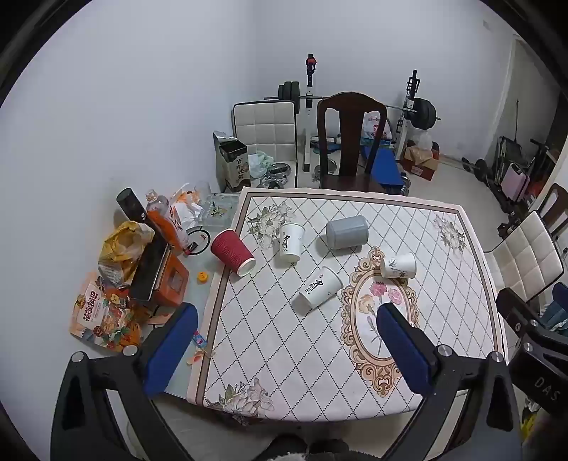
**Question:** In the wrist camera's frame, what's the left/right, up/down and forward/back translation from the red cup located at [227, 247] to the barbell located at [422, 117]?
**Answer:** right: 57.2 inches, up: 46.7 inches, forward: 38.0 inches

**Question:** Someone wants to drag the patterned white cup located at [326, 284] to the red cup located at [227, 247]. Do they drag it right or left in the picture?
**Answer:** left

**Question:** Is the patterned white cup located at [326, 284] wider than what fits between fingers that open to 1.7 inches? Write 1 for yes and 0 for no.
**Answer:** 1

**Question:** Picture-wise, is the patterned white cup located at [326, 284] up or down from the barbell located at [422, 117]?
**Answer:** down

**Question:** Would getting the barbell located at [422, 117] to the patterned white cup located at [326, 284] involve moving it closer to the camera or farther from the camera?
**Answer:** closer

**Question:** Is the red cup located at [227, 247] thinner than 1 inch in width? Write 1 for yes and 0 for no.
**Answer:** 0

